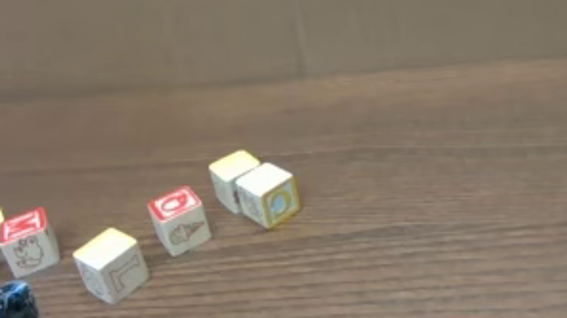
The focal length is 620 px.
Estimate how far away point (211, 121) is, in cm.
59.4
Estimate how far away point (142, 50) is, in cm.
68.5
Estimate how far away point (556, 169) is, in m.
0.431
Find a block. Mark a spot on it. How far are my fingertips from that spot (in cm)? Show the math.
Where the fingertips would meet: pixel (335, 317), depth ≈ 9.5 cm
Block: pixel (110, 263), depth ≈ 37.6 cm
Forward = object depth - fingertip depth = 37.6 - 9.5 = 28.1 cm
Right of the fingertips ≈ -13.8 cm
Down from the fingertips ≈ 7.1 cm
Total distance = √(forward² + right² + down²) = √(28.1² + (-13.8)² + 7.1²) = 32.1 cm
